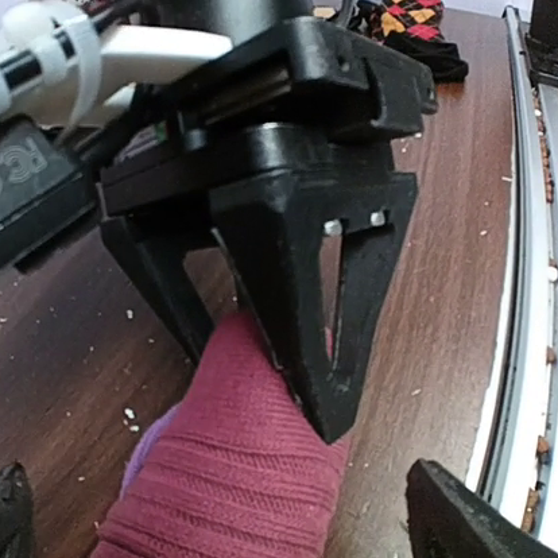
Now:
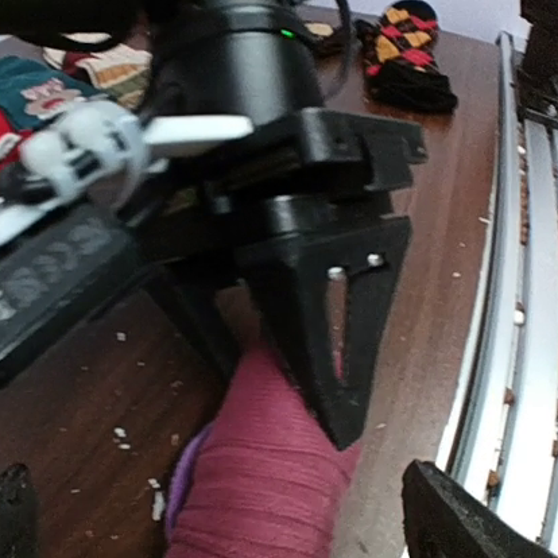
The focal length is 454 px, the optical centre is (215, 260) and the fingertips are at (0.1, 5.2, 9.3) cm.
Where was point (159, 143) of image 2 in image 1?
[119, 55]
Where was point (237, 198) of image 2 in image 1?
[215, 132]
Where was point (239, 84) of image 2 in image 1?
[221, 6]
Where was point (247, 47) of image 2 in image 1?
out of view
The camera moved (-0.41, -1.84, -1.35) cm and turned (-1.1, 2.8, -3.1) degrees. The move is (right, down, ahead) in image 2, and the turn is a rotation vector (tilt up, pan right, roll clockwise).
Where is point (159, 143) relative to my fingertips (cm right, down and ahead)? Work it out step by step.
Match in image 1: (119, 55)
Lens distortion: too large to triangulate
Estimated depth ~ 10.3 cm
Right of the camera = (x - centre x) * depth / focal length = (159 - 215) * 10.3 / 454 = -1.3 cm
Down from the camera = (y - centre y) * depth / focal length = (143 - 260) * 10.3 / 454 = -2.7 cm
From the fingertips = (right, down, depth) - fingertips = (-1.3, -2.7, 10.3) - (0.1, 5.2, 9.3) = (-1.4, -7.9, 1.0) cm
Would closing now pinch that exact spot? no
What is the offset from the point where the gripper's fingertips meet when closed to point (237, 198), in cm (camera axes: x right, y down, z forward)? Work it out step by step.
Match in image 1: (215, 132)
Lens distortion: small
Corrected for the turn = (215, 132) rotated by (1.1, -2.8, 3.1) degrees = (200, 122)
Parallax in y = 122 - 198 = -76 px
Pixels from centre = 122 - 260 = -138 px
Depth = (focal length * move down - pixels from centre * move ahead) / parallax = (454 * (-1.84) - (-138) * (-1.35)) / (-76) = (-835.36 - 186.3) / (-76) = -1021.66 / (-76) = 13.4 cm
Right of the camera = (x - centre x) * depth / focal length = (237 - 215) * 13.4 / 454 = 0.6 cm
Down from the camera = (y - centre y) * depth / focal length = (198 - 260) * 13.4 / 454 = -1.8 cm
From the fingertips = (right, down, depth) - fingertips = (0.6, -1.8, 13.4) - (0.1, 5.2, 9.3) = (0.5, -7.0, 4.1) cm
Would closing now pinch that exact spot? no
